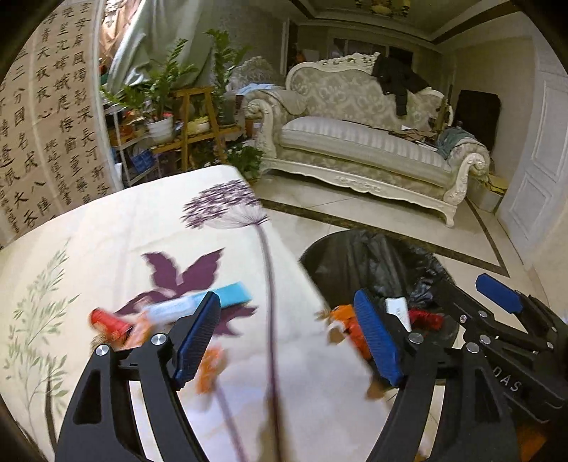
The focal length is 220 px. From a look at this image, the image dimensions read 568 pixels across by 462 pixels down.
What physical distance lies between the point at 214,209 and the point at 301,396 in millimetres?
242

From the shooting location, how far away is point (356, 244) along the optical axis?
379mm

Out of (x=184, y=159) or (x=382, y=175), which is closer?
(x=184, y=159)

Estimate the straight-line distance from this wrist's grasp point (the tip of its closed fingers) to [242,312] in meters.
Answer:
0.06

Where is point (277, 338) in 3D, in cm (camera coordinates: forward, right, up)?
(15.6, -0.7, -7.7)

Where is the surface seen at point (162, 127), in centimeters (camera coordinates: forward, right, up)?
(89.9, -65.0, 58.3)

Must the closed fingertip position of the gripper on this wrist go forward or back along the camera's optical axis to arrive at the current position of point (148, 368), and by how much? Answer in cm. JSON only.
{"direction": "back", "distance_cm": 7.8}

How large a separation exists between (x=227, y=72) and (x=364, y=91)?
1.23 m

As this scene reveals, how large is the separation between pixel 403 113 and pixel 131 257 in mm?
2059

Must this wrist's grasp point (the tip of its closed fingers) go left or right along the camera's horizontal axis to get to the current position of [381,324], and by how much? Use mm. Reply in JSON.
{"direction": "right", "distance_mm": 40}

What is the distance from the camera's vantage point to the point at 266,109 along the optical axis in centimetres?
132.6

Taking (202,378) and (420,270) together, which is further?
(420,270)

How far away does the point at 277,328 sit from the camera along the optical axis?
0.534 feet

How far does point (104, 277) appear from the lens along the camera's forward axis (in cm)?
18.2

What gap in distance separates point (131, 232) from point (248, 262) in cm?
17.7

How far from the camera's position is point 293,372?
13.6 centimetres

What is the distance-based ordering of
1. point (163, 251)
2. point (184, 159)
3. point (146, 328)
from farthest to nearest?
point (184, 159) → point (163, 251) → point (146, 328)

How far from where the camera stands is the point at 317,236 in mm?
1218

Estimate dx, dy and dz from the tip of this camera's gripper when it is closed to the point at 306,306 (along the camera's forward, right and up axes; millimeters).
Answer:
(49, 17, -22)

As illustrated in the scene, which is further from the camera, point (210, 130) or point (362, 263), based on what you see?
point (210, 130)

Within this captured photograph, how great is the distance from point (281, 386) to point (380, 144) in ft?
4.83

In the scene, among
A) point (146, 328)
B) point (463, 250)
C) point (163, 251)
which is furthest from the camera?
point (463, 250)

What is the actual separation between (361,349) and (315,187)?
1.46m

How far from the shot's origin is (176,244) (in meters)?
0.23

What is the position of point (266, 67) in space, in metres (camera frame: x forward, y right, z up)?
(2.926, -0.347, 2.984)

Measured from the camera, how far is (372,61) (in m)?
1.42

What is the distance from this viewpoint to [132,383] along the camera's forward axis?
0.11 metres
